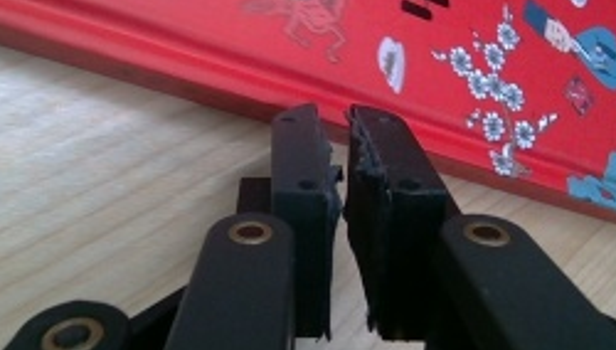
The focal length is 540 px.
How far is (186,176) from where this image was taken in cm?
10.6

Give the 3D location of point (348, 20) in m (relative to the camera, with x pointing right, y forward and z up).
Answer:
(0.008, 0.105, 0.031)

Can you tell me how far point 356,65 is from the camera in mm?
104

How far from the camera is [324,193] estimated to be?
2.91 inches

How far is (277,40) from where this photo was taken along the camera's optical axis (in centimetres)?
9.7

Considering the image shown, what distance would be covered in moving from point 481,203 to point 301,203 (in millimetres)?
71

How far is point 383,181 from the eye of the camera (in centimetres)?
7.7

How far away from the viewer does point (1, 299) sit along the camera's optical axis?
0.088 m

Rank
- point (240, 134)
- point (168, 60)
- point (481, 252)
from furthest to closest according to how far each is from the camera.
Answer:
point (240, 134), point (168, 60), point (481, 252)

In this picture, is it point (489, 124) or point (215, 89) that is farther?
point (489, 124)

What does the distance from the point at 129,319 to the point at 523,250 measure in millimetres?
49

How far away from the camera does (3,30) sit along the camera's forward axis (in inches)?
3.50

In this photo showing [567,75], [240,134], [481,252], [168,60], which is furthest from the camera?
[567,75]

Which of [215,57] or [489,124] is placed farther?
[489,124]

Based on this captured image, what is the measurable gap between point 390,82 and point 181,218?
0.049 m

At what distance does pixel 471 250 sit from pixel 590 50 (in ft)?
0.356

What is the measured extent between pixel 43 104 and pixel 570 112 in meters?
0.123

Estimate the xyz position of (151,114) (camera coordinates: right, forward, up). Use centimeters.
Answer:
(-3.1, 10.5, 1.2)

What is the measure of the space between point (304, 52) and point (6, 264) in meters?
0.064

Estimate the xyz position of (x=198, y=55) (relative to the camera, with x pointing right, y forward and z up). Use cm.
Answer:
(-1.9, 9.2, 2.1)

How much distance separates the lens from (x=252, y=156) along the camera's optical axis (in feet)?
0.365

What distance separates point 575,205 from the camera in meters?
0.148
